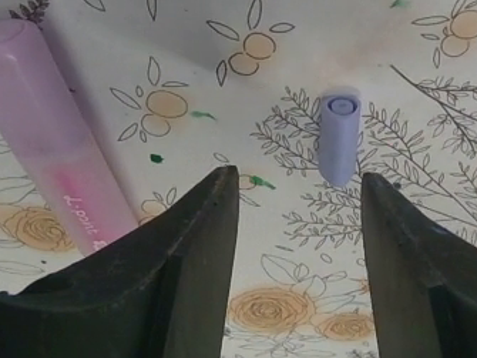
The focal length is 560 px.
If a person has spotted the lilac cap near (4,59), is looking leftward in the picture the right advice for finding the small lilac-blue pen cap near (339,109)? no
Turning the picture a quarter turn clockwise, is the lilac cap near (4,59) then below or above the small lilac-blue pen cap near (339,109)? above
